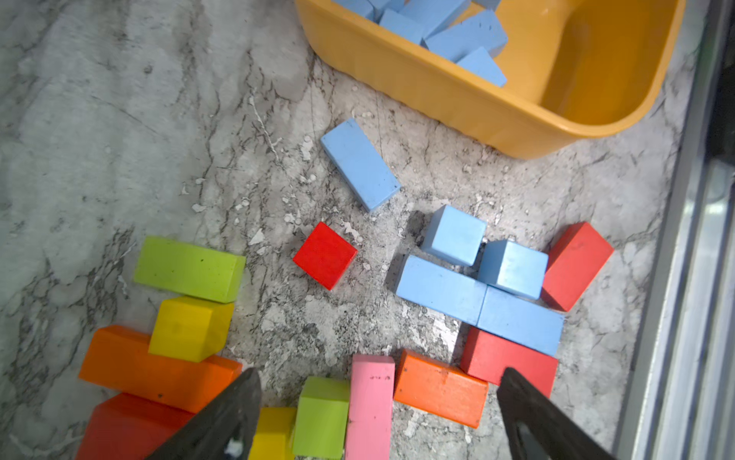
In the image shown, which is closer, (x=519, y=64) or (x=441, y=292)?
(x=441, y=292)

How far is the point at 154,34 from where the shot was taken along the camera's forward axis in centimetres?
18.4

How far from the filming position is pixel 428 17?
7.18 inches

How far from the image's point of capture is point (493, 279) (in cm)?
16.6

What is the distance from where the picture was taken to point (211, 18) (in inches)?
7.41

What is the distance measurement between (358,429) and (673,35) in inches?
11.20

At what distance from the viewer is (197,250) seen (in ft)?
0.53

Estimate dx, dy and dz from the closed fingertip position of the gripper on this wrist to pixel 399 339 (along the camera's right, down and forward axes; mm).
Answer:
(17, 19, 84)

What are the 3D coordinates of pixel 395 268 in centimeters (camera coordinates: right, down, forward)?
(1.5, 2.3, 18.4)

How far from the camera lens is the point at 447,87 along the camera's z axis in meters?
0.15

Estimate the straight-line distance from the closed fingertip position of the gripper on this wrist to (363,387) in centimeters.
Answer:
7.6

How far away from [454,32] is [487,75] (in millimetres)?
43

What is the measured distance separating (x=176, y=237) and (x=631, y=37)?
1.083ft

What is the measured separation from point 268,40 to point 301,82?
39mm

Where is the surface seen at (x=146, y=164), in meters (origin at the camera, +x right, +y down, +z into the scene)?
(-0.157, -0.045, 0.176)

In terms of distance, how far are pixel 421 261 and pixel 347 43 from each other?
0.13m

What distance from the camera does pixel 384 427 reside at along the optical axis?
159 mm

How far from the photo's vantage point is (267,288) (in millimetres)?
175

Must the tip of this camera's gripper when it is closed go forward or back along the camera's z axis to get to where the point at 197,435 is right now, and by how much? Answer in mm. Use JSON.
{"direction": "back", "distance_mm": 31}

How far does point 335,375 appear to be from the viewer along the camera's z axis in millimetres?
174

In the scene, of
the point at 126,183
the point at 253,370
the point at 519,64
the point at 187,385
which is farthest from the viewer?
the point at 519,64

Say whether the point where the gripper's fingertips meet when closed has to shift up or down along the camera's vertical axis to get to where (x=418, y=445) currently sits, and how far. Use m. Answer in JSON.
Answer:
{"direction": "down", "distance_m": 0.084}

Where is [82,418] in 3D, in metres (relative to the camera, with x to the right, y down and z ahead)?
(-0.183, 0.107, 0.160)

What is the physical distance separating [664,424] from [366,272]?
0.792 feet

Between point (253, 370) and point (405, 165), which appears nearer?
point (253, 370)

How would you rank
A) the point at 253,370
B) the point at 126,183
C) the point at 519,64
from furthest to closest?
1. the point at 519,64
2. the point at 126,183
3. the point at 253,370

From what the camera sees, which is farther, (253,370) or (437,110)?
(437,110)
